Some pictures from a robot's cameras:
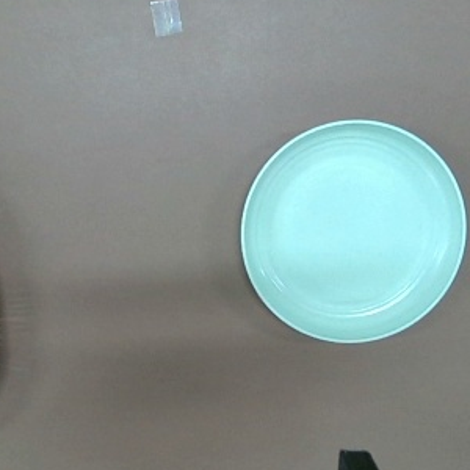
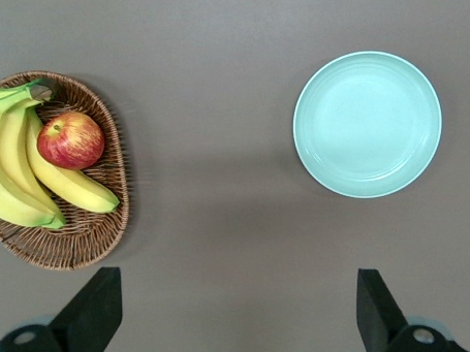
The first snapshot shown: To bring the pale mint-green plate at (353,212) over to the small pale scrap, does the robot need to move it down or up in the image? Up.
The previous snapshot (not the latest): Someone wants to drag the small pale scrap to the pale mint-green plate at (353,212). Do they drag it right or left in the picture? Right.
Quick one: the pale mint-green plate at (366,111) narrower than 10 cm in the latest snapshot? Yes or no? No.
